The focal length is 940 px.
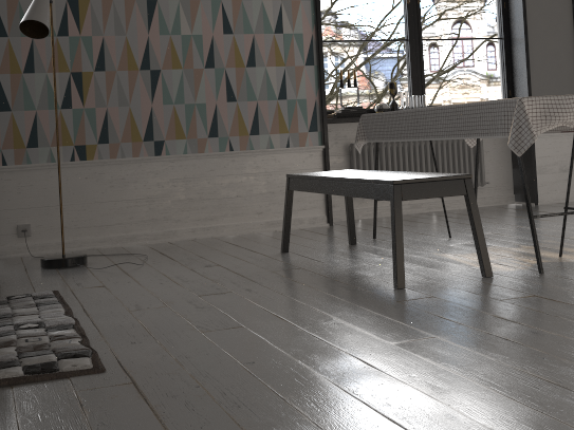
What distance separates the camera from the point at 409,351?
113 inches

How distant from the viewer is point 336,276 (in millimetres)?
4469

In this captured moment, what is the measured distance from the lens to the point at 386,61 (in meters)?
40.3

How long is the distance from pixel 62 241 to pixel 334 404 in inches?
141

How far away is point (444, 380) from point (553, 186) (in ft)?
17.7

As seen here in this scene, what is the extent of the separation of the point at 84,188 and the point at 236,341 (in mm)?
3503

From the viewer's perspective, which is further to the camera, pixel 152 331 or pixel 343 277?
pixel 343 277

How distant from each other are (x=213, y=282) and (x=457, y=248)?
141 cm

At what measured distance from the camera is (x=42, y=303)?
13.8 ft

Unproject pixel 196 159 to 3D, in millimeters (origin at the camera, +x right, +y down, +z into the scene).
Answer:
(-633, -397, 6649)

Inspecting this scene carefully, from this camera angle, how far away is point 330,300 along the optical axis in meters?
3.84

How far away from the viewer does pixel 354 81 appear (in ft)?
23.2

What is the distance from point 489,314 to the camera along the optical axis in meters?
3.32

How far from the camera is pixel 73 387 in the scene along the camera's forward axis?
9.15 ft

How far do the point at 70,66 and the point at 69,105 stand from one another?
10.3 inches

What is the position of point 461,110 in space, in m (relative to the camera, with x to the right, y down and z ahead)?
(0.86, -0.51, 4.54)

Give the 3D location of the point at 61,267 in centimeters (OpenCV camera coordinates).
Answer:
(-127, 29, 554)

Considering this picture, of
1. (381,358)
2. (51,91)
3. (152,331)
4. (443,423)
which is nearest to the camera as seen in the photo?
(443,423)

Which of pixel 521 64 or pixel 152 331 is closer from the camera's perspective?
pixel 152 331

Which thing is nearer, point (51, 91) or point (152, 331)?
point (152, 331)

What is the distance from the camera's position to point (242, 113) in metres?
6.74

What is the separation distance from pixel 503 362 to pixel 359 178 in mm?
1895

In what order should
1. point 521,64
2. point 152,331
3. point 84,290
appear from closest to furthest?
point 152,331 → point 84,290 → point 521,64
